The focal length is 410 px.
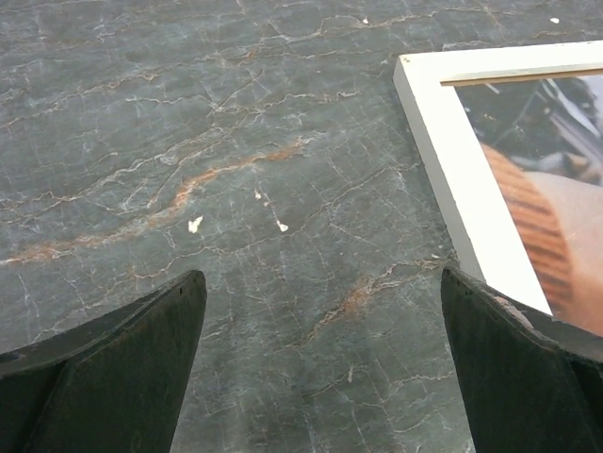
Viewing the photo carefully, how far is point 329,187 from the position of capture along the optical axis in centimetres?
23.9

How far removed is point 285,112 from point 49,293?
16.6 cm

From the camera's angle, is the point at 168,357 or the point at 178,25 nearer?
the point at 168,357

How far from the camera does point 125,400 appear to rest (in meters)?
0.09

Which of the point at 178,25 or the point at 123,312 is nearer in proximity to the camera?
the point at 123,312

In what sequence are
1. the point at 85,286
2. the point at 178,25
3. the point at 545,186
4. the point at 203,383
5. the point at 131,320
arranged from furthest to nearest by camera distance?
1. the point at 178,25
2. the point at 545,186
3. the point at 85,286
4. the point at 203,383
5. the point at 131,320

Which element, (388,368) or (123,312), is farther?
(388,368)

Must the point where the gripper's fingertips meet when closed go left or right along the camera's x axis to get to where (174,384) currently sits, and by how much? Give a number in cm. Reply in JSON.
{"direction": "left", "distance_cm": 4.4}

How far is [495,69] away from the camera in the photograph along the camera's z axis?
0.872ft

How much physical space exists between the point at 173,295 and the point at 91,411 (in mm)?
44

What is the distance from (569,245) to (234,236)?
0.602 feet

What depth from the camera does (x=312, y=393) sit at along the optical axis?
0.614ft

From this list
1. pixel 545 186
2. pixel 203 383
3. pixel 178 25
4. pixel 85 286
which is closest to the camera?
pixel 203 383

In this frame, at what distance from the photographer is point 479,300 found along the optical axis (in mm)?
111

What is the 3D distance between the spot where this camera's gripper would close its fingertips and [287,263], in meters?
0.07

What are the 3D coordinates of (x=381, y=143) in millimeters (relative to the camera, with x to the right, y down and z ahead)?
(50, -52, 254)

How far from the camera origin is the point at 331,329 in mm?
201

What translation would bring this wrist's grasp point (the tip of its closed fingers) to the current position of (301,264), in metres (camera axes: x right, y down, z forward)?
(-0.008, 0.001, 0.067)

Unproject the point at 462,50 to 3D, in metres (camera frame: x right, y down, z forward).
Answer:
(0.110, -0.120, 0.271)

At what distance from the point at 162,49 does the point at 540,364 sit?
0.30 meters

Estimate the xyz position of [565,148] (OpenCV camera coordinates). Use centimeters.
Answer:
(16.6, -4.9, 24.3)

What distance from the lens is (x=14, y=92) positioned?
0.875ft

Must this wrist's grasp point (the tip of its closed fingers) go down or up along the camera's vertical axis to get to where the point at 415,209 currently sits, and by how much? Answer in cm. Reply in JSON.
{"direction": "up", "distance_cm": 2.9}

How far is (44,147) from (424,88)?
23.3 centimetres

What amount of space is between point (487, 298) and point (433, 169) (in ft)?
0.47

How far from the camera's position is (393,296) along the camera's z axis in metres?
0.21

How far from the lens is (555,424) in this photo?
73 mm
